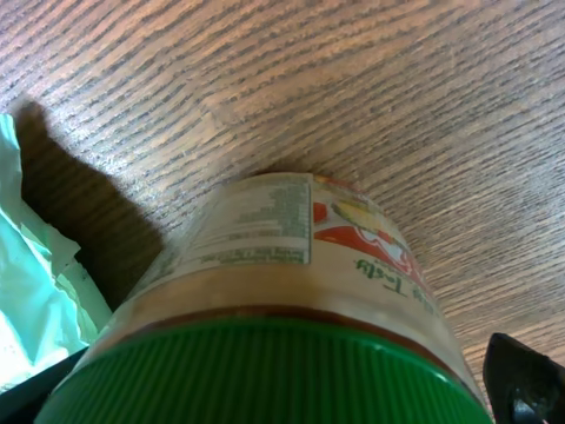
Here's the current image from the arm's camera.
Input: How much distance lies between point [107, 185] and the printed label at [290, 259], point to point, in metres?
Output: Around 0.066 metres.
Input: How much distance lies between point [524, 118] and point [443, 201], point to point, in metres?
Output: Around 0.028 metres.
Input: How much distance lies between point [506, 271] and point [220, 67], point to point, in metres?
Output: Around 0.096 metres.
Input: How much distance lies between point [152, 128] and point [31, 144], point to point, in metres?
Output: Around 0.033 metres.
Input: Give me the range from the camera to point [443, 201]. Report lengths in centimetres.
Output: Around 10.0 centimetres.
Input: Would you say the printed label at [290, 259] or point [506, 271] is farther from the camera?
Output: I'd go with point [506, 271].
